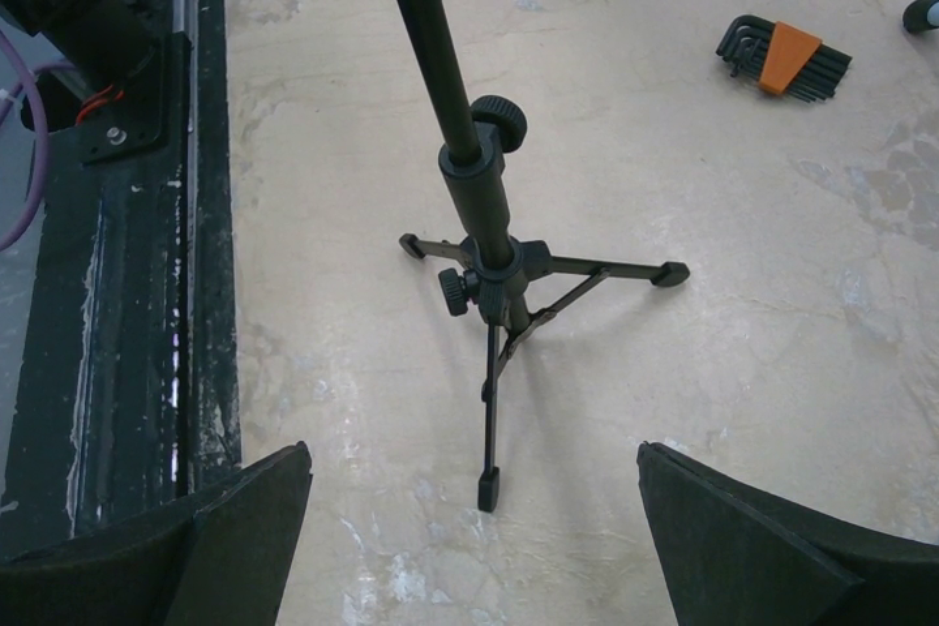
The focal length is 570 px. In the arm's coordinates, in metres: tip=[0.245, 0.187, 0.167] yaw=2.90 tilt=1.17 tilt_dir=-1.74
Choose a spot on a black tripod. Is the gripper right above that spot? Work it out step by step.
Black tripod: pixel (505, 261)
Spot straight below the gripper: (528, 517)
Gap right in the picture ~ 0.003 m
Gap up in the picture ~ 0.092 m
Picture right, in the arm's axes = (cos(yaw), sin(yaw)) = (cos(2.90), sin(2.90)) = (-0.971, 0.239)
Picture up, in the arm's axes = (-sin(yaw), cos(yaw)) = (-0.239, -0.971)
Move = gap right * picture right + gap up * picture up = 0.003 * (-0.971, 0.239) + 0.092 * (-0.239, -0.971) = (-0.025, -0.089) m
New position = tip + move = (0.245, 0.187) + (-0.025, -0.089) = (0.220, 0.098) m
Distance to move = sqrt((-0.025)**2 + (-0.089)**2) = 0.092 m
Lined up (within 0.02 m)? 0.092 >= 0.02, so no
